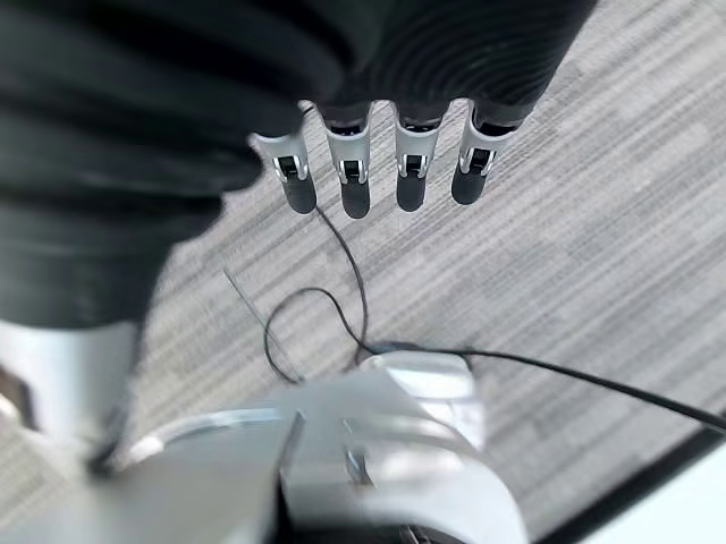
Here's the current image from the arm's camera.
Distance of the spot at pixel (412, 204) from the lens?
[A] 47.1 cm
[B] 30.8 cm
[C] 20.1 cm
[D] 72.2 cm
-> C
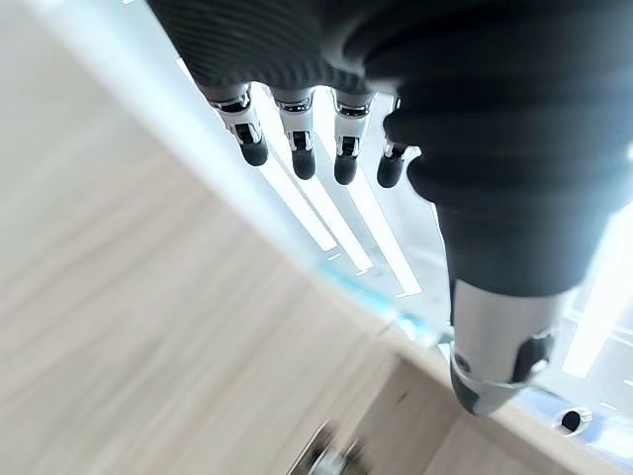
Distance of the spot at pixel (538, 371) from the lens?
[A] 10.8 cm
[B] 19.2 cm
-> A
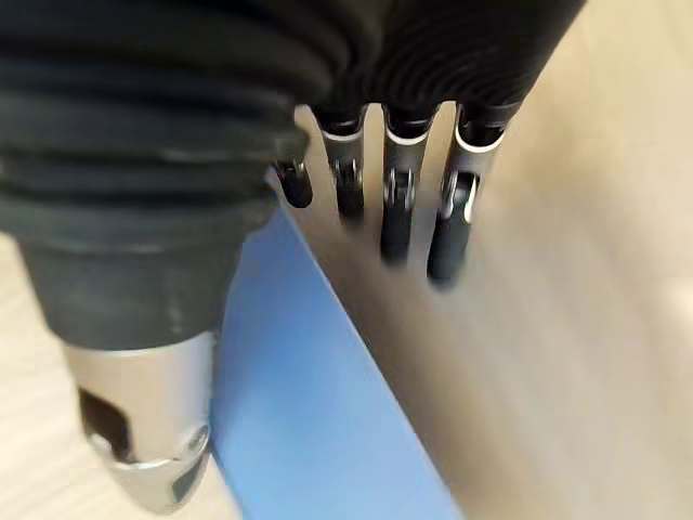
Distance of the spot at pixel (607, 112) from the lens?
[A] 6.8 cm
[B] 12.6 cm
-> B
